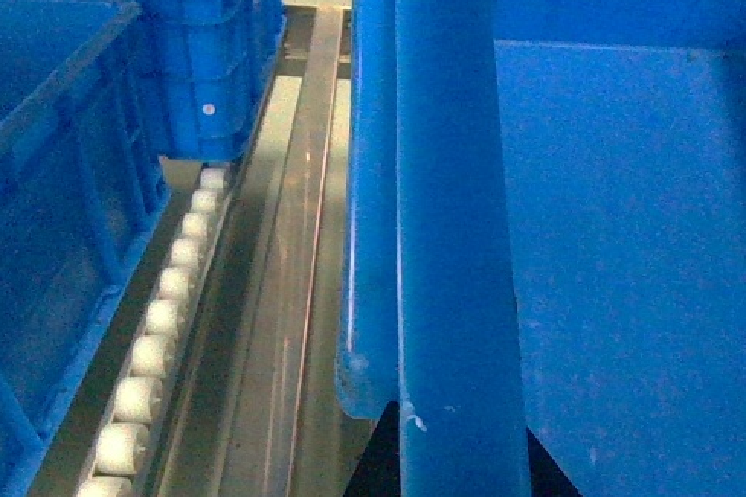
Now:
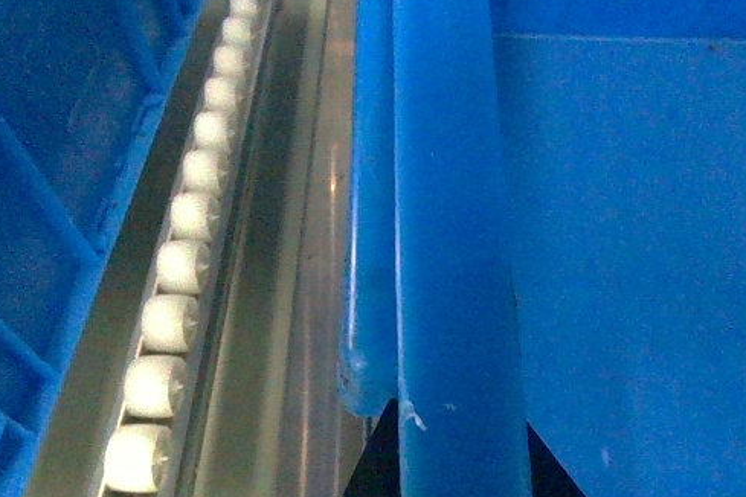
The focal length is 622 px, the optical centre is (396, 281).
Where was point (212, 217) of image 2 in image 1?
[154, 399]
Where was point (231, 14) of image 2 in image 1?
[191, 210]
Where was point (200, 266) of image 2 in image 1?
[137, 448]
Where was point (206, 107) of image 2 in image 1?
[160, 294]
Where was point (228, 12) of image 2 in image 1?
[188, 209]
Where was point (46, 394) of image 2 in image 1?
out of view
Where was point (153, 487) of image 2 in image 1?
out of view
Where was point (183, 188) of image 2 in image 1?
[130, 370]
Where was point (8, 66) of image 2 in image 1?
out of view
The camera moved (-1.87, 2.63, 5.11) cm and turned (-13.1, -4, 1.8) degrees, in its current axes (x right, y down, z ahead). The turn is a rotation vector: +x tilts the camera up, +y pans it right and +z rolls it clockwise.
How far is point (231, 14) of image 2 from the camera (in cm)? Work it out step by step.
Match in image 1: (191, 210)
Lens distortion: small
Without the rotation = (191, 210) rotated by (13.1, 4, -1.8) degrees = (224, 69)
Shift in y = 69 − 14 = 55 px
Pixels from centre = 69 − 281 = -212 px
Depth = (focal length × move down − pixels from centre × move ahead) / shift = (622 × 2.63 − (-212) × 5.11) / 55 = (1635.86 − (-1083.32)) / 55 = 2719.18 / 55 = 49.4 cm
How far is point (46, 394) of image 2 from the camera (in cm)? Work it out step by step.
Match in image 1: out of view, so can't triangulate
Depth by eye ≈ 28.1 cm
